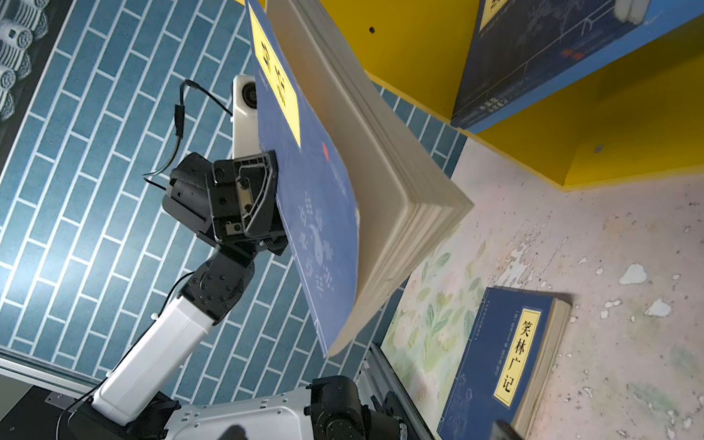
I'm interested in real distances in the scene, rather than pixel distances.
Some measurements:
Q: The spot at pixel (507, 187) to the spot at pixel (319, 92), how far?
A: 0.436 metres
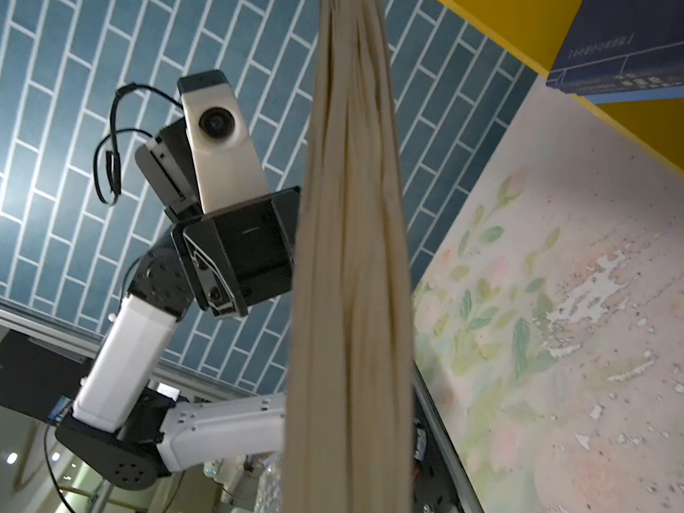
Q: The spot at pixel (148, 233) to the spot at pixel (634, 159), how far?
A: 0.706 metres
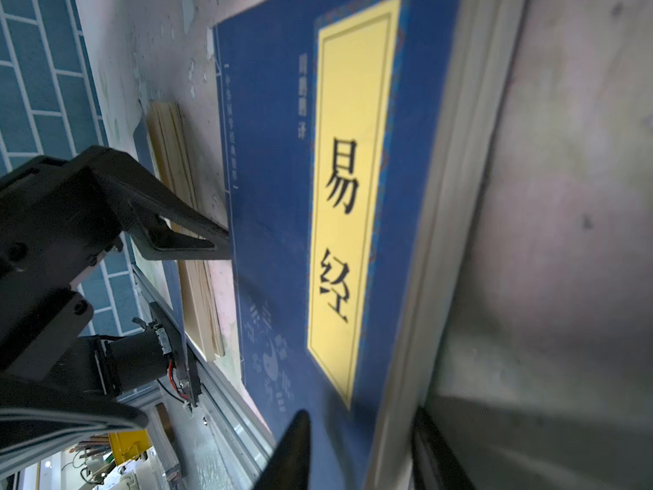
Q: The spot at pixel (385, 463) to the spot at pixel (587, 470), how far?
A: 0.044 metres
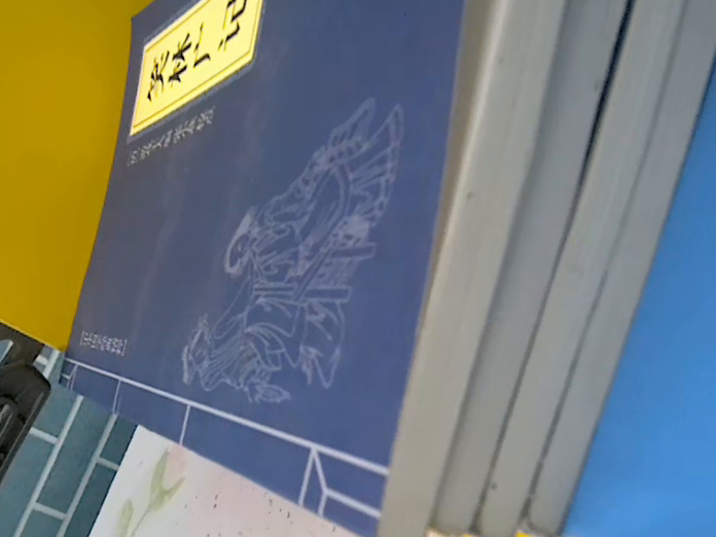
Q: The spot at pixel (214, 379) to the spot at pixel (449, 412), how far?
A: 0.060 metres
